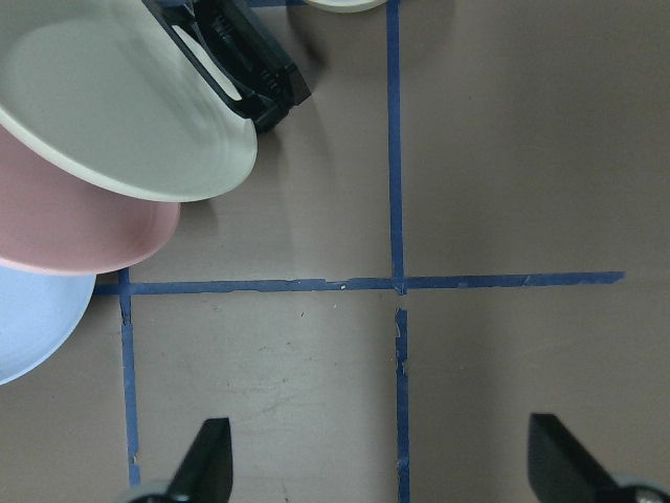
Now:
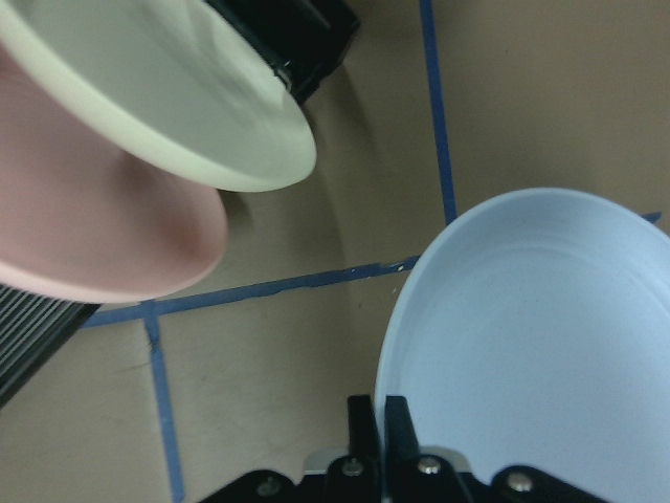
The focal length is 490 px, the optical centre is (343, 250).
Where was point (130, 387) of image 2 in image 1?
[103, 350]
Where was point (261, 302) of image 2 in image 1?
[216, 297]
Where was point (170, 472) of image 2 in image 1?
[126, 427]
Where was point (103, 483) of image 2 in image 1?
[74, 425]
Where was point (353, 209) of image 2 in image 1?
[306, 226]
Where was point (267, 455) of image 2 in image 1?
hidden
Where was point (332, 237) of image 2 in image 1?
[285, 249]
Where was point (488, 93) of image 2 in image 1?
[446, 134]
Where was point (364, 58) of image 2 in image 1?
[331, 93]
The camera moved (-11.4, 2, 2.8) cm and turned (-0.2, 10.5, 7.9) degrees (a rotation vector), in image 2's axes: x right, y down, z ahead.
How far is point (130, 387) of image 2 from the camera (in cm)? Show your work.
In image 1: (103, 350)
Lens distortion: small
Without the rotation = (103, 350) rotated by (0.2, -10.5, -7.9) degrees = (-1, 402)
Shift in x = -1 - 130 = -131 px
Pixels from centre = -1 - 343 = -344 px
Depth = (focal length · move right - pixels from centre · move ahead) / shift = (490 · (-11.4) - (-344) · 2.8) / (-131) = (-5586 - (-963.2)) / (-131) = -4622.8 / (-131) = 35.3 cm
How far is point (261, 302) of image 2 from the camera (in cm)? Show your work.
In image 1: (216, 297)
Lens distortion: small
Without the rotation = (216, 297) rotated by (0.2, -10.5, -7.9) degrees = (123, 323)
Shift in x = 123 - 261 = -138 px
Pixels from centre = 123 - 343 = -220 px
Depth = (focal length · move right - pixels from centre · move ahead) / shift = (490 · (-11.4) - (-220) · 2.8) / (-138) = (-5586 - (-616)) / (-138) = -4970 / (-138) = 36.0 cm
